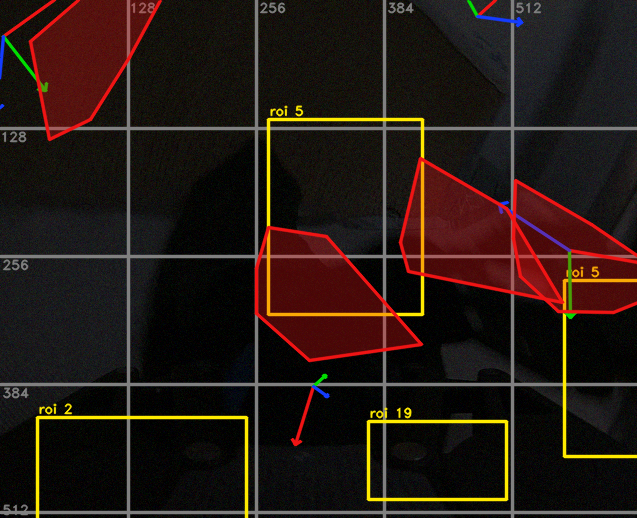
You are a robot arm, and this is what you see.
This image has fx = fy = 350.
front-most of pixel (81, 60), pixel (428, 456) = pixel (428, 456)
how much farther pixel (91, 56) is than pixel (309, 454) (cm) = 24.8
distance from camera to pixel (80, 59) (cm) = 30.4
